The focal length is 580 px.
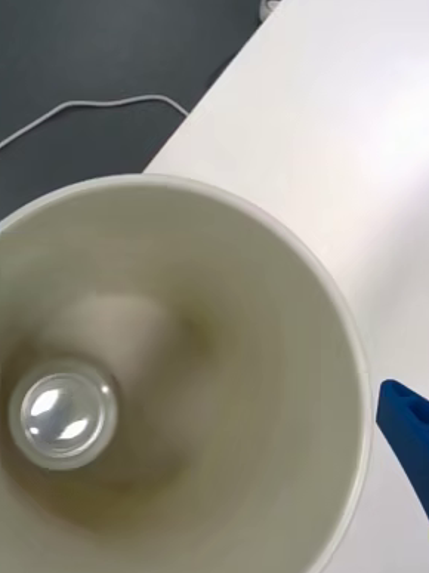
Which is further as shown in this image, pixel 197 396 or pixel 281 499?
pixel 197 396

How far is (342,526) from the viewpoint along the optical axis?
27.0cm

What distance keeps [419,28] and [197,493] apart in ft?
1.735

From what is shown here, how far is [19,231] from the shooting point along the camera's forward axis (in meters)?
0.267

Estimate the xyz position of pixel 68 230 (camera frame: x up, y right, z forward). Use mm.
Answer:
(29, -76, 297)

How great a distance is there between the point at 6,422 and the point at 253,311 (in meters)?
0.180

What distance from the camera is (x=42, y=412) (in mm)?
419

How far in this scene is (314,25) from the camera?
23.38 inches

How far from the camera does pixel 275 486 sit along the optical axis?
33.1 cm

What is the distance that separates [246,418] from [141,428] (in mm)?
91

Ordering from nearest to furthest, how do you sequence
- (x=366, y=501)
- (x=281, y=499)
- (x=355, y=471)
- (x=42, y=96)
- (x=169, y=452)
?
(x=355, y=471) → (x=281, y=499) → (x=169, y=452) → (x=366, y=501) → (x=42, y=96)

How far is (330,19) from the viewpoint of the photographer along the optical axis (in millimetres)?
600

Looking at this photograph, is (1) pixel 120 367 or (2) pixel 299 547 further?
(1) pixel 120 367

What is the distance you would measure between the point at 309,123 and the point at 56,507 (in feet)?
1.351

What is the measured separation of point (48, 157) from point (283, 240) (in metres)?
1.106

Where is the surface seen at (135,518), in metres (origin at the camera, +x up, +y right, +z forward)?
(-0.143, -0.050, 0.369)

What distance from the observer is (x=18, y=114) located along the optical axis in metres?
1.278

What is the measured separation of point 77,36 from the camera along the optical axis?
134.4cm

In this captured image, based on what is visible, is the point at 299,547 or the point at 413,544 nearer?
the point at 299,547

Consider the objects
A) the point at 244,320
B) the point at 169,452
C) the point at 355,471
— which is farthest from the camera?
the point at 169,452

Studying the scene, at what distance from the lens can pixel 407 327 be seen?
1.833 feet

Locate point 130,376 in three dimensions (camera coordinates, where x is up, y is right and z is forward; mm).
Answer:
(-68, -64, 445)

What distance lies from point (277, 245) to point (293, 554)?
0.142 metres
